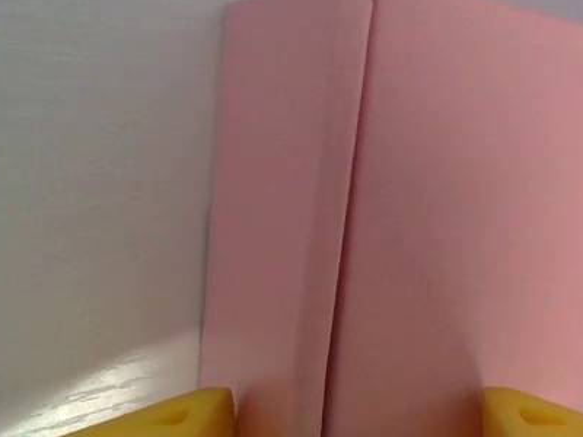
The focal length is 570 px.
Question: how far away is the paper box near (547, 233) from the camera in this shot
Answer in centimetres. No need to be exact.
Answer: 9 centimetres

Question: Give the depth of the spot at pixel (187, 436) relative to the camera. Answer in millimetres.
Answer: 75 millimetres

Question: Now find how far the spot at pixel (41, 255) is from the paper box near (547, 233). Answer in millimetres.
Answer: 85 millimetres

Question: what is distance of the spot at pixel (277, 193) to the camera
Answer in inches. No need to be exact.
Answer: 3 inches

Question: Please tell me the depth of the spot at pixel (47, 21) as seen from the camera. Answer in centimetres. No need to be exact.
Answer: 9 centimetres

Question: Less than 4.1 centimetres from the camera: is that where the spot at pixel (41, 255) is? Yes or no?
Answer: no

